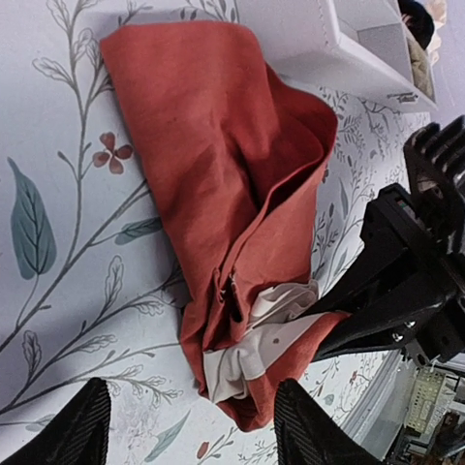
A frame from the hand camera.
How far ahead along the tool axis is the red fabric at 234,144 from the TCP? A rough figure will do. Around 7 cm to go.
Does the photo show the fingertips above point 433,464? Yes.
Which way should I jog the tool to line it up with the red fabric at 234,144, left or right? Right.
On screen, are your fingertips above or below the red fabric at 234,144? In the picture, the fingertips are below the red fabric at 234,144.
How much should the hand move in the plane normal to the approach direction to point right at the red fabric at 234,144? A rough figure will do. Shift 2 cm to the right and 6 cm up.
